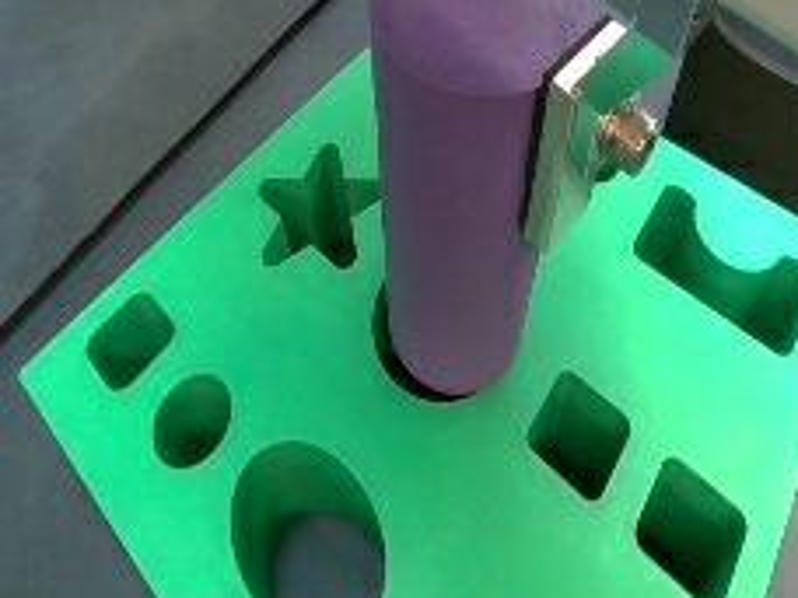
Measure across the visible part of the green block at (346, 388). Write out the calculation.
Physical size ≈ 25.6 cm
Opposite edges: (80, 311), (789, 517)
Size in the image = √((789 - 80)² + (517 - 311)²) = 738 px
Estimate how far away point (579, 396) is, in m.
0.20
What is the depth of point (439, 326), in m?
0.15
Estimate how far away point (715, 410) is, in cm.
18.5
